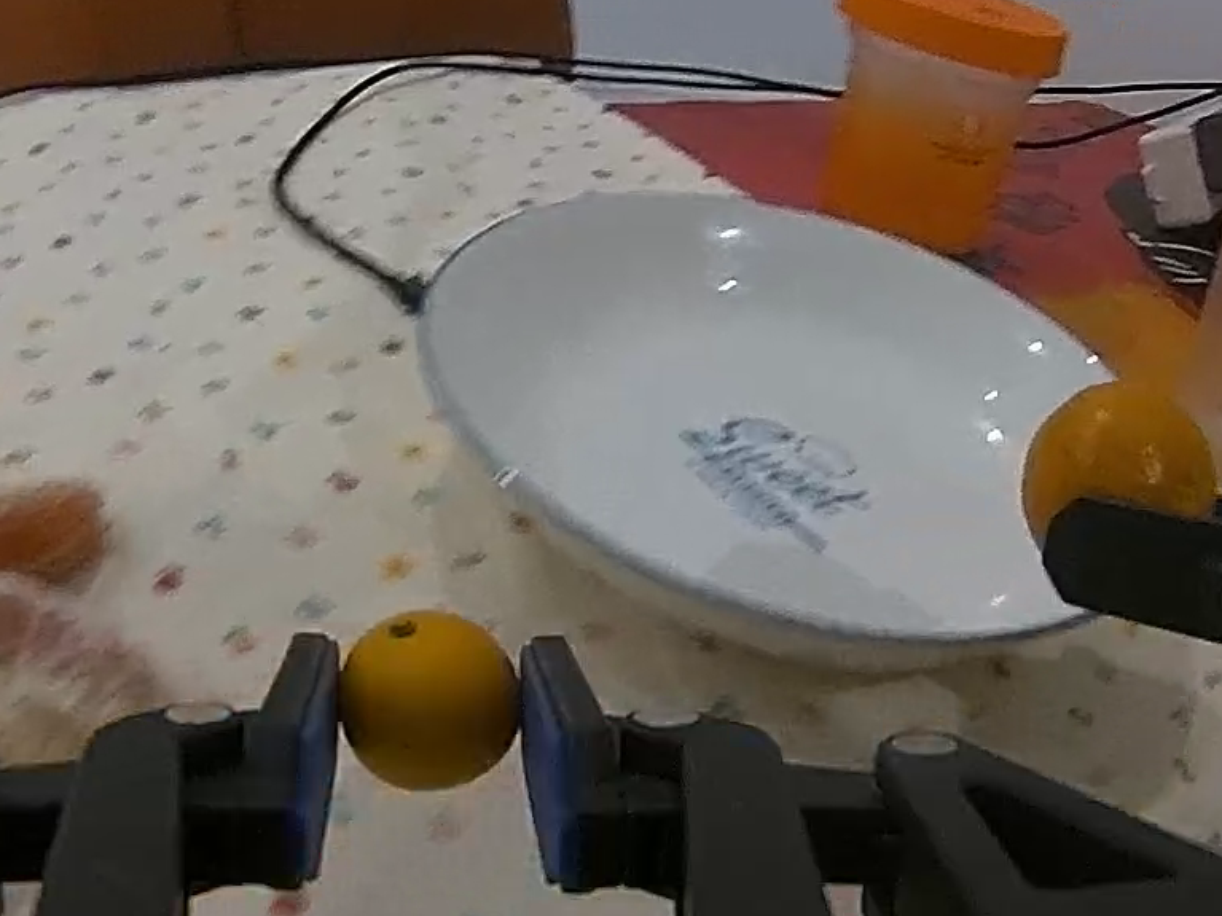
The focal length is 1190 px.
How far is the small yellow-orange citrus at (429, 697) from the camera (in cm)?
14.5
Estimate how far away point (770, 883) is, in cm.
7.4
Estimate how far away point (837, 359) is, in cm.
36.3
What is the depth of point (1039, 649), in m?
0.269
